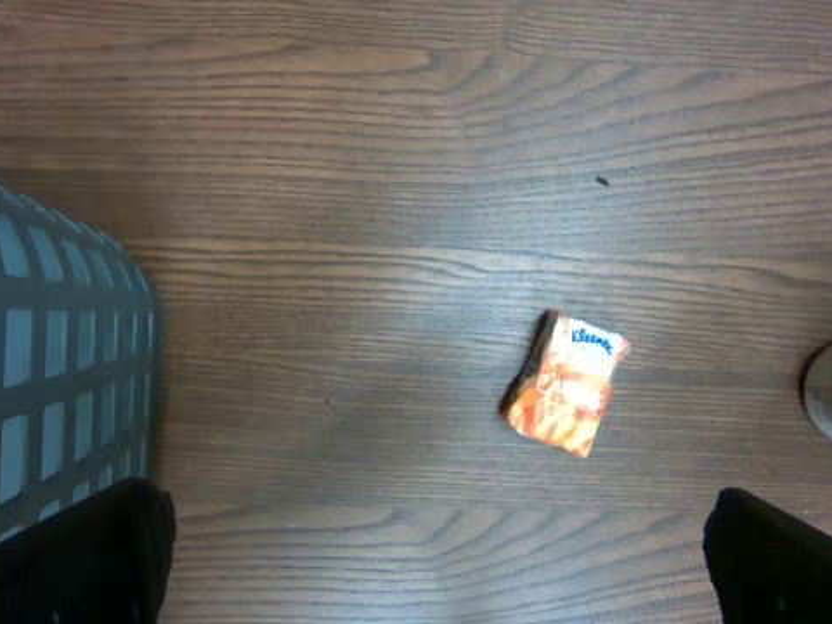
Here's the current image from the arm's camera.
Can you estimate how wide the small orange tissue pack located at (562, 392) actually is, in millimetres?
About 50 mm.

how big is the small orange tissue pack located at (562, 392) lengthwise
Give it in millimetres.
About 73 mm.

